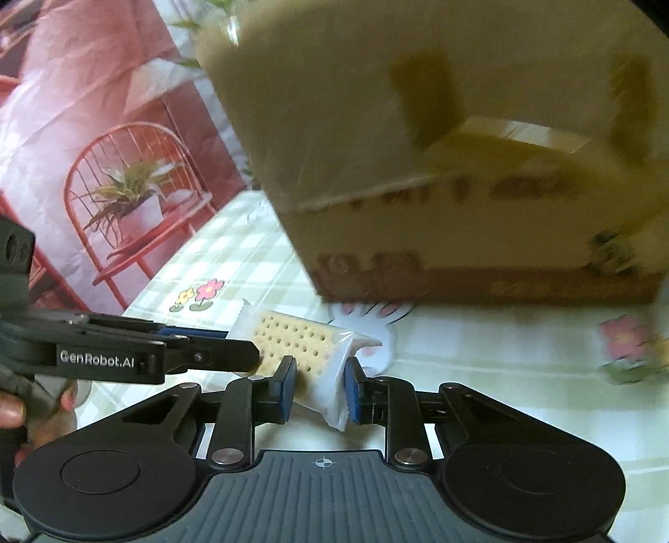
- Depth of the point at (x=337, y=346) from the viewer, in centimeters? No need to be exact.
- The camera is 14 centimeters from the point at (x=337, y=346).
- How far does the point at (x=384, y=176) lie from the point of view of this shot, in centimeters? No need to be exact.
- Approximately 18 centimeters.
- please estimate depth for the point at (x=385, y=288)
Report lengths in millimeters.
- 250 millimeters, roughly.
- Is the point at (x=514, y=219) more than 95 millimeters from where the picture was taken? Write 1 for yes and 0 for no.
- 1
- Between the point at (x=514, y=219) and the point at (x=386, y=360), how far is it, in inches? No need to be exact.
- Approximately 5 inches.
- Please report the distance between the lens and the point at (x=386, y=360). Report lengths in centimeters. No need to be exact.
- Maybe 21 centimeters.
